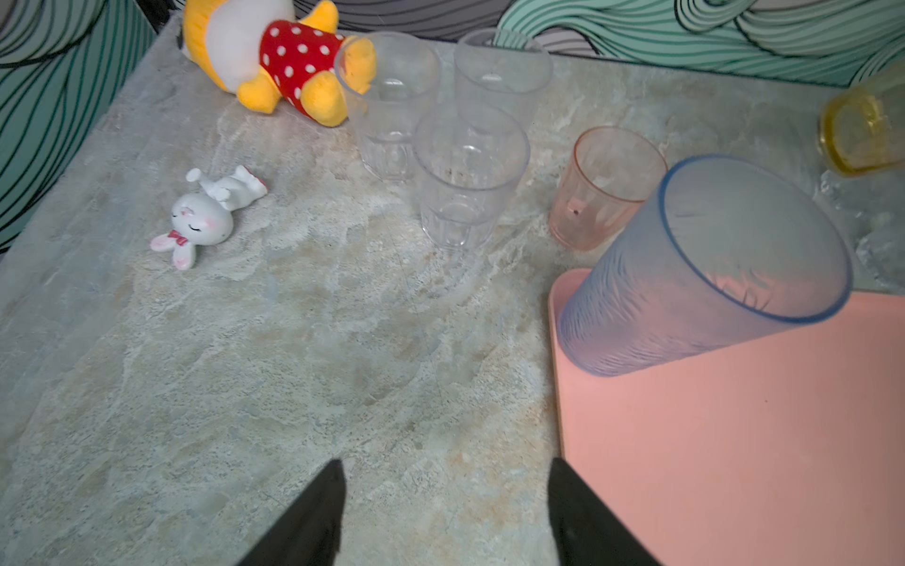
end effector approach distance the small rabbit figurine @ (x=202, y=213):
19 cm
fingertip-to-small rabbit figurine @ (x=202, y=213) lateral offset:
19 cm to the left
